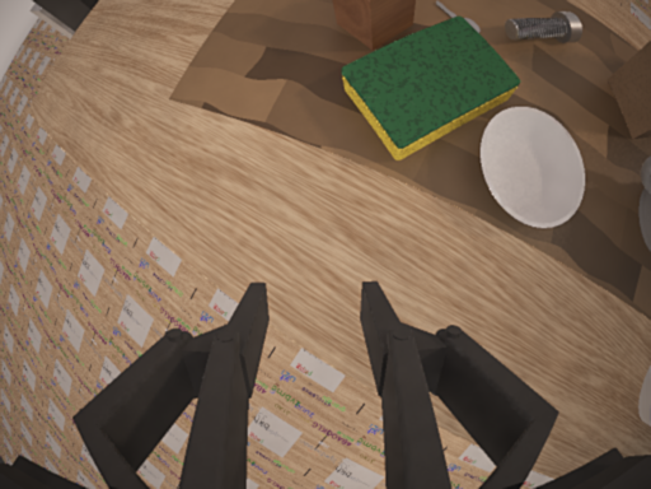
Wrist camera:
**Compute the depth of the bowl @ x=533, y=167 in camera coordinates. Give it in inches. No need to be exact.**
about 7 inches

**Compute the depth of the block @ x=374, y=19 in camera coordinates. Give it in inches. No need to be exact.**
about 7 inches

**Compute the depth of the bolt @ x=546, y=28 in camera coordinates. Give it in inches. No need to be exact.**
about 7 inches

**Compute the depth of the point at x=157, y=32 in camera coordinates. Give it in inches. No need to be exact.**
about 10 inches

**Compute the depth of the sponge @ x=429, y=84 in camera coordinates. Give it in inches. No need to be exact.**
about 7 inches

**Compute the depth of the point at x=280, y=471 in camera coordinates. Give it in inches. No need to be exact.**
about 43 inches

